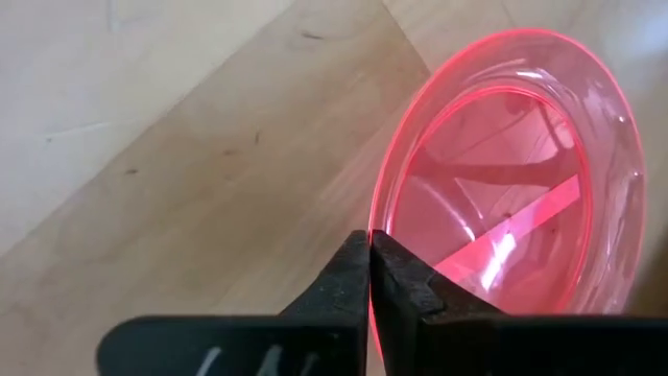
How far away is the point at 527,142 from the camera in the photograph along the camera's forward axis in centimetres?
14.4

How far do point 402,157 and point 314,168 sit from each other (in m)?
0.033

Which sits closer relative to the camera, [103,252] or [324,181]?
[103,252]

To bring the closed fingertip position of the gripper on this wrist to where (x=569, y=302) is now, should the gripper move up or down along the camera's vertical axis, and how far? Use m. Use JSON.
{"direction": "down", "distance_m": 0.035}

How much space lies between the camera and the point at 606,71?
0.161 m

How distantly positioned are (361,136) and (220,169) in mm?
45

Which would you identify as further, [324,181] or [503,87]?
[503,87]

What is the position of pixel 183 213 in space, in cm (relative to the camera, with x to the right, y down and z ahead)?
(-4.1, 0.6, 9.1)

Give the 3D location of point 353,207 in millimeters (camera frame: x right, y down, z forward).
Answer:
(5, 5, 112)

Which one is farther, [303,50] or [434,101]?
[434,101]

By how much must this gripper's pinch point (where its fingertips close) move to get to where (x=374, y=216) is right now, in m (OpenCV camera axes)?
(0.003, -0.010, 0.006)

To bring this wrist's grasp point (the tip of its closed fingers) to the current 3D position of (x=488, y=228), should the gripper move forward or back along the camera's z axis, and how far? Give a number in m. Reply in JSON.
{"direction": "forward", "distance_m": 0.029}

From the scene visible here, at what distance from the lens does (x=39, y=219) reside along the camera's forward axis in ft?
0.257

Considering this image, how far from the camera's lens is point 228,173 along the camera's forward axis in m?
0.095

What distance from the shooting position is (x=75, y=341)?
8.4 cm

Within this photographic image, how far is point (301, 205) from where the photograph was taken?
0.104 metres

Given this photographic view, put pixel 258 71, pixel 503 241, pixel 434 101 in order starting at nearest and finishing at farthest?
pixel 258 71 < pixel 434 101 < pixel 503 241

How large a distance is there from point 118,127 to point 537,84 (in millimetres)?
155

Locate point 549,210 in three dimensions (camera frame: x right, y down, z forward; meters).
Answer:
(0.097, 0.009, 0.153)

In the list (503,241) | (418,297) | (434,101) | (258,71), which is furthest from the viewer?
(503,241)

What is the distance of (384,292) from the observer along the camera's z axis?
8.0 centimetres

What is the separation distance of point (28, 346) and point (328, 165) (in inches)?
3.46

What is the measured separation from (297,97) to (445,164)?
6.1cm

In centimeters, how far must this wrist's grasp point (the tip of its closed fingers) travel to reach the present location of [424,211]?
2.9

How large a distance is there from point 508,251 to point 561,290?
0.043 metres

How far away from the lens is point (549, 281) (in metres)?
0.157

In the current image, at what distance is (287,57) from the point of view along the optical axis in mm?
99
